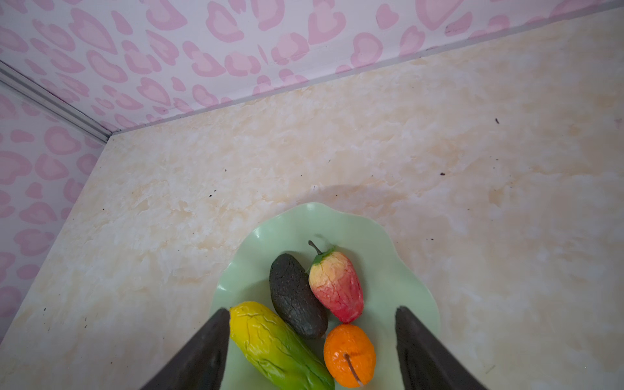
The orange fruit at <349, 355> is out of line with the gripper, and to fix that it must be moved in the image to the left.
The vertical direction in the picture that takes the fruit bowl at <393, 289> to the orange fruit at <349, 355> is down.
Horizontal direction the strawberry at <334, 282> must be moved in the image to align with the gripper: left.
